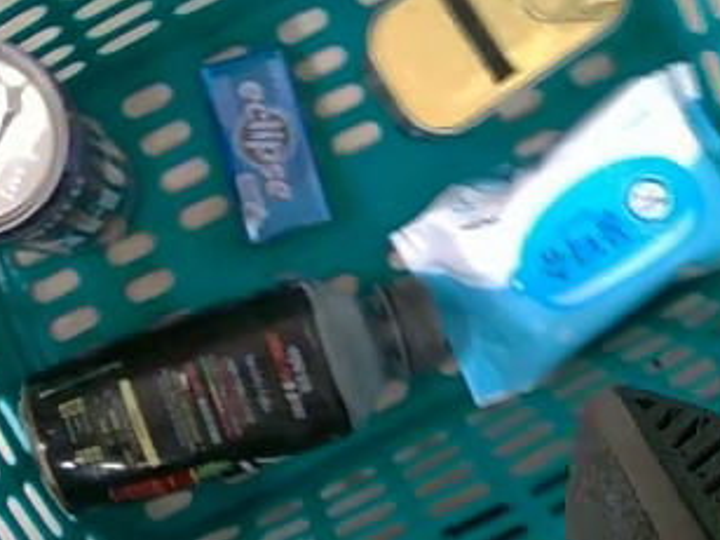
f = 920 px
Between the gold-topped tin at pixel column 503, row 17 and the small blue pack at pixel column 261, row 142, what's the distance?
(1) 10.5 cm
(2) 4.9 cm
(1) 10.5 cm
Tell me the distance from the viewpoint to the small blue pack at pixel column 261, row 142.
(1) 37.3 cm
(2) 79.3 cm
(1) 37.3 cm
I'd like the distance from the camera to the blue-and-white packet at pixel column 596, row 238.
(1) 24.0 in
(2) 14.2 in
(2) 14.2 in
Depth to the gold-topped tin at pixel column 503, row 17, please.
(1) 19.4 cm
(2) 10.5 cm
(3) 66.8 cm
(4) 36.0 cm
(4) 36.0 cm
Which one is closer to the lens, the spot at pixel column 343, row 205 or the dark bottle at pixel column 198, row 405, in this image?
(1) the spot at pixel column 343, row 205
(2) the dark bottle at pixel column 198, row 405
(2) the dark bottle at pixel column 198, row 405
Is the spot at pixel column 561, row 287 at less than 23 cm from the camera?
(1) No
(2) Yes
(1) No
